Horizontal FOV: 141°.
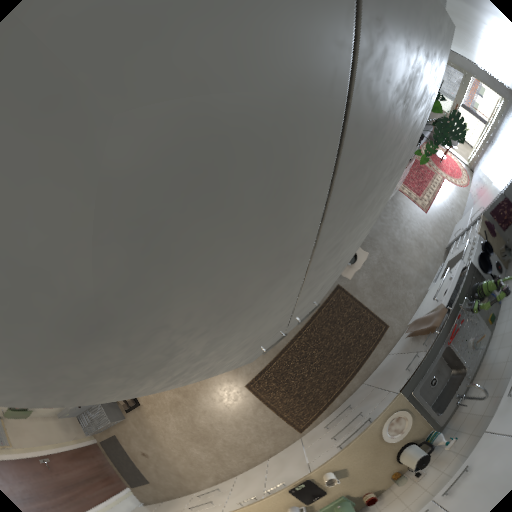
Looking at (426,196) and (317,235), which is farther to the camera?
(426,196)

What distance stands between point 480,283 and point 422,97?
1.94 m

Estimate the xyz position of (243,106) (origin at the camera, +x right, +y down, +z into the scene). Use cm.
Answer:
(-0.5, -6.3, 7.2)

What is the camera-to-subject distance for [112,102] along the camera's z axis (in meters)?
0.04

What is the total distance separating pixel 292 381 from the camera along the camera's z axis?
180.8cm

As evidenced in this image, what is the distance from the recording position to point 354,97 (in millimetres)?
107

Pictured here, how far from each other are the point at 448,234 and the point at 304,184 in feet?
12.13

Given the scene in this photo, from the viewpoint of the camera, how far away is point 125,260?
88 millimetres

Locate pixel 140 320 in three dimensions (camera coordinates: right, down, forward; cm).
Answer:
(-8.4, 4.7, 13.1)

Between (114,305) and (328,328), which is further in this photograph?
(328,328)

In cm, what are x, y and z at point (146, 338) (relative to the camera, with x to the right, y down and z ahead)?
(-9.5, 7.2, 15.5)

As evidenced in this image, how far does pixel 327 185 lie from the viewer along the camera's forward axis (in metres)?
0.18

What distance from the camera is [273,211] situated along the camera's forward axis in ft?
0.49

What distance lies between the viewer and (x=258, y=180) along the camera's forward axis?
0.377 ft

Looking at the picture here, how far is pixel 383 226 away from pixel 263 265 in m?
2.88

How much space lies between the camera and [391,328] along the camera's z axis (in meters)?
1.90

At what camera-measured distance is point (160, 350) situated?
19.3cm

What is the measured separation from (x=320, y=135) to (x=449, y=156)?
6070 mm

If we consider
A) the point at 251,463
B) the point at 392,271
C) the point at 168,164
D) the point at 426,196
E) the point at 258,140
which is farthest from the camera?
the point at 426,196

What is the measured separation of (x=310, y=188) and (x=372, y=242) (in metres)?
2.66

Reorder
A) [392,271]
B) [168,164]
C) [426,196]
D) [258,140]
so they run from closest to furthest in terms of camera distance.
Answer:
[168,164]
[258,140]
[392,271]
[426,196]

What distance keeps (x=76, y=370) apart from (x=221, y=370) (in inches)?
26.80
